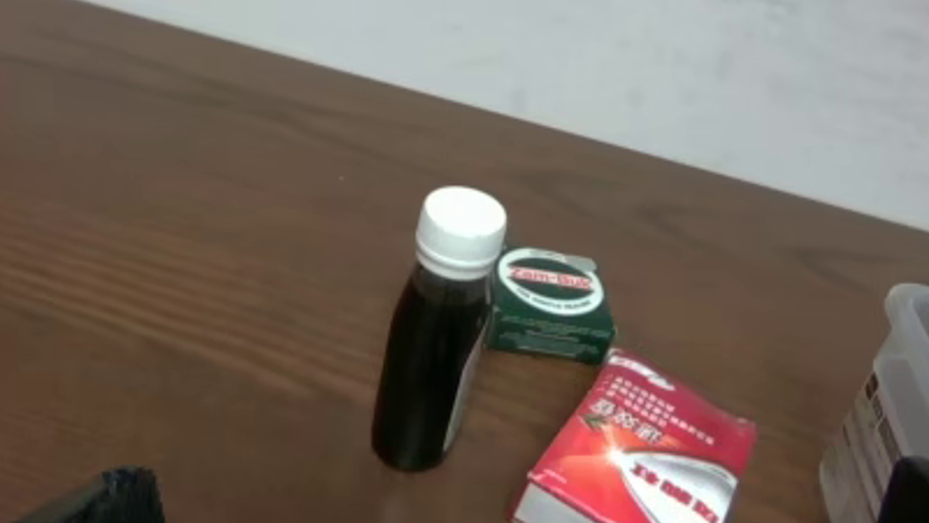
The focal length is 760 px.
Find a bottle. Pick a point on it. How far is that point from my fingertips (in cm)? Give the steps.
Where the fingertips would meet: pixel (498, 501), depth ≈ 9.5 cm
Bottle: pixel (440, 317), depth ≈ 26.3 cm
Forward = object depth - fingertip depth = 26.3 - 9.5 = 16.8 cm
Right of the fingertips ≈ -2.2 cm
Down from the fingertips ≈ -0.5 cm
Distance = √(forward² + right² + down²) = √(16.8² + (-2.2)² + (-0.5)²) = 17.0 cm
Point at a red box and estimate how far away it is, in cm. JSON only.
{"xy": [625, 500], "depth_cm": 26.9}
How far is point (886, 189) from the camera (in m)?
0.607
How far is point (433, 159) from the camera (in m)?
0.532
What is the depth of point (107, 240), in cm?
38.1
